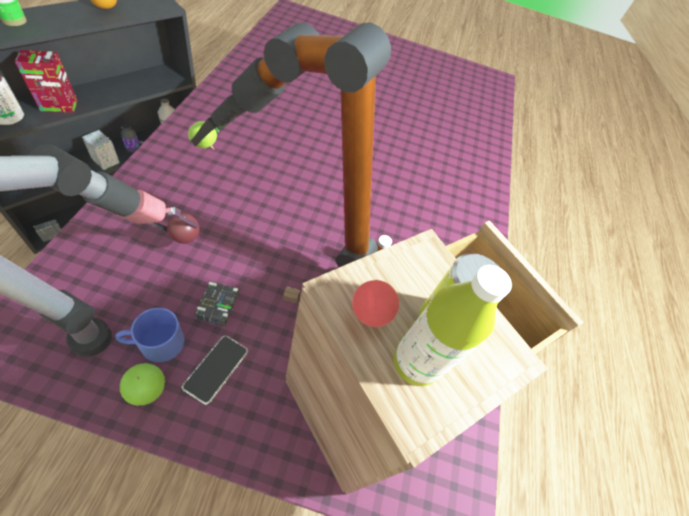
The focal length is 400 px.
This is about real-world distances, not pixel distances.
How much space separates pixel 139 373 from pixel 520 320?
711 mm

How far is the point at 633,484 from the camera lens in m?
1.529

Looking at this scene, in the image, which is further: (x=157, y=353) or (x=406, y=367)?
(x=157, y=353)

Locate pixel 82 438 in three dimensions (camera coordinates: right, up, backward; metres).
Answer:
(-0.853, -0.587, -1.297)

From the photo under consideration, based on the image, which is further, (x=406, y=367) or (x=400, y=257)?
(x=400, y=257)

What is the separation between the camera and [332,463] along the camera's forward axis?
762 millimetres

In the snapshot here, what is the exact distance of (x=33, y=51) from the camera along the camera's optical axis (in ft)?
4.018

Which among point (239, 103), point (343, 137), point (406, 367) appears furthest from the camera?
point (239, 103)

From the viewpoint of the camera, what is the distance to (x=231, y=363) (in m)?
0.869

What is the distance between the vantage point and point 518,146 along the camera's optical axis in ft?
8.646

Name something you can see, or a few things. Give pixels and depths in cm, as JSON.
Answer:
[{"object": "ball", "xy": [375, 303], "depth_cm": 48.2}, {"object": "box", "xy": [217, 304], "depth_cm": 92.0}, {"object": "bottle", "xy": [450, 327], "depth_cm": 37.5}, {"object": "mug", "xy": [155, 334], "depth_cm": 87.9}]

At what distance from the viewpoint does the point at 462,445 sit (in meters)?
0.867

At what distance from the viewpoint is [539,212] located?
2306 mm

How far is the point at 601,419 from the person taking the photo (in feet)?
5.433

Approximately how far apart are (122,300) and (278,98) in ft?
2.918

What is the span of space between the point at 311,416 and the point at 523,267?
481 millimetres

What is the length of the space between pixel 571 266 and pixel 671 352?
584 millimetres

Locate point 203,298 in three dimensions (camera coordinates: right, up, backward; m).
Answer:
(-0.325, -0.095, -0.921)
